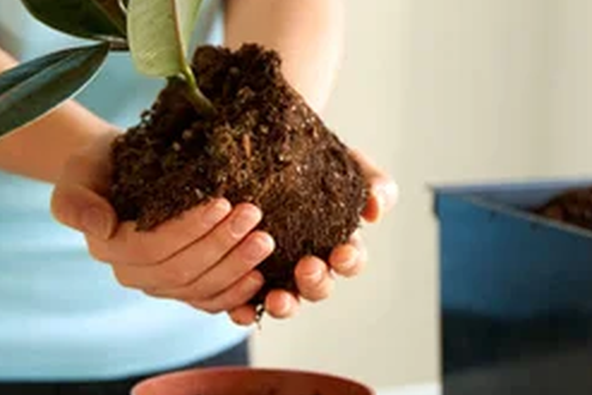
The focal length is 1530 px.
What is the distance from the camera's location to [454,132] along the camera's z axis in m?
3.07

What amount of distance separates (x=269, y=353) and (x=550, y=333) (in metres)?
1.64

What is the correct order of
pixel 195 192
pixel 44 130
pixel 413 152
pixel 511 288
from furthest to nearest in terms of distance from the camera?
pixel 413 152 → pixel 511 288 → pixel 44 130 → pixel 195 192

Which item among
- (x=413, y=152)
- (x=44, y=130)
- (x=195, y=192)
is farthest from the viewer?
(x=413, y=152)

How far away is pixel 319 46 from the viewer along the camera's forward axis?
1.42 metres

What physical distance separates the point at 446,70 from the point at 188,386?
1969 millimetres

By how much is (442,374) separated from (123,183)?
23.3 inches

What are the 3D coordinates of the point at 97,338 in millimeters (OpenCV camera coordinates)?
(-193, 137, 1492)

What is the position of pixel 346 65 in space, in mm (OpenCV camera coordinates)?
(97, -255, 2964)

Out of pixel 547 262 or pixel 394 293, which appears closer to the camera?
pixel 547 262

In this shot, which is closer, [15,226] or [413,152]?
[15,226]

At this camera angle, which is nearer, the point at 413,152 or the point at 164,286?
the point at 164,286

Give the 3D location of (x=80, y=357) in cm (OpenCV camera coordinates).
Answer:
(-21, 16, 149)

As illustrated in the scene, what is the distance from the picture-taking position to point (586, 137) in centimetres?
296

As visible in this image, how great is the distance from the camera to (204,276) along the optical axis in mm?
1044

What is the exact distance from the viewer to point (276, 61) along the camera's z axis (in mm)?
1033

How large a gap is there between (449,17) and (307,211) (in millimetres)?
2042

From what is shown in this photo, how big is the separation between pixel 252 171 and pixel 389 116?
6.67ft

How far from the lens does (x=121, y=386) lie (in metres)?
1.52

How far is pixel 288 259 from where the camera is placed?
1051mm

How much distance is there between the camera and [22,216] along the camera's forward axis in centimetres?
148

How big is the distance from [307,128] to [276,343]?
1997mm

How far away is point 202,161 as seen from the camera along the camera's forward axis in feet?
3.29
